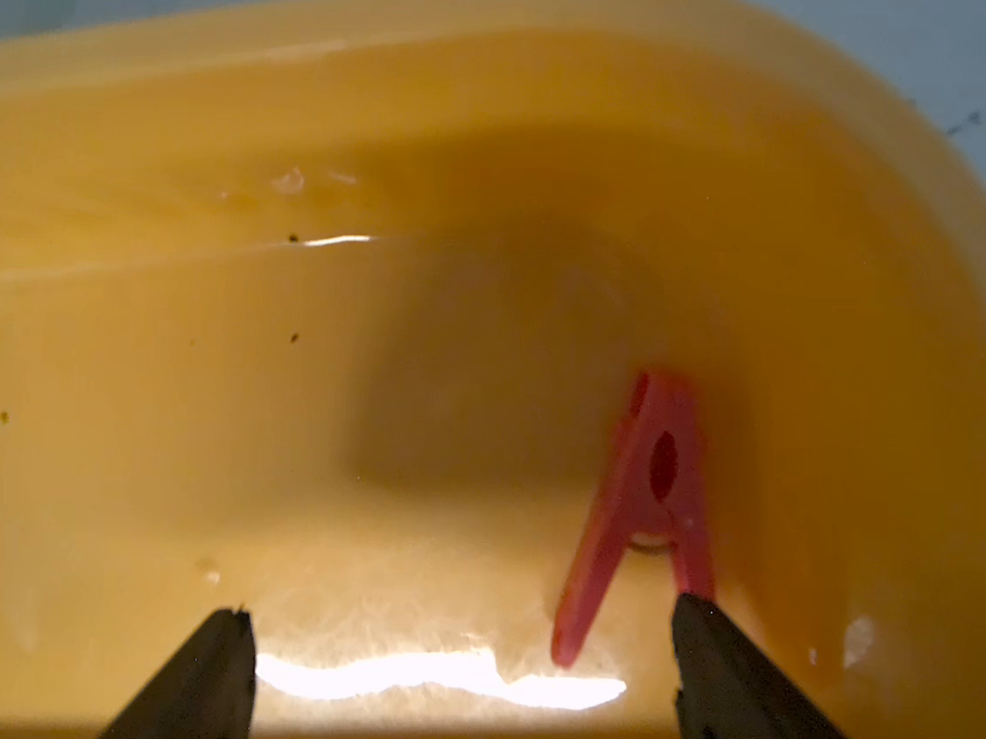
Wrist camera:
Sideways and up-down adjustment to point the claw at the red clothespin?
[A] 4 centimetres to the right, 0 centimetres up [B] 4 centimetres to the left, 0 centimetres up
[A] 4 centimetres to the right, 0 centimetres up
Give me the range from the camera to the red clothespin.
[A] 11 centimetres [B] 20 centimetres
[A] 11 centimetres
